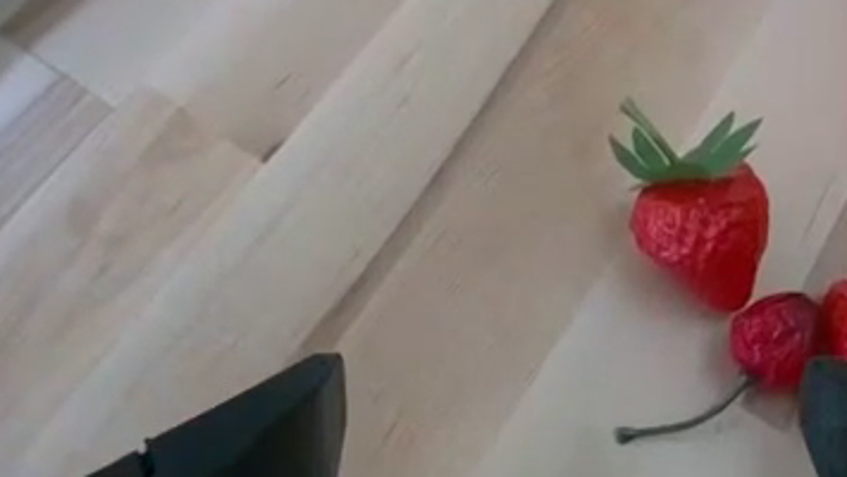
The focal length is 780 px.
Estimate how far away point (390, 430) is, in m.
0.18
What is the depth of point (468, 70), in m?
0.21
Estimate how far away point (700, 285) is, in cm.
17.9
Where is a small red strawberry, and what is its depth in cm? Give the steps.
Position in the image: (700, 222)
Endpoints: (635, 206), (767, 206)
Size in pixels = 767 − 635 = 132 px
Real size ≈ 2.9 cm
Depth = focal length × real size ÷ size in pixels = 780 × 2.9 ÷ 132 = 17.1 cm
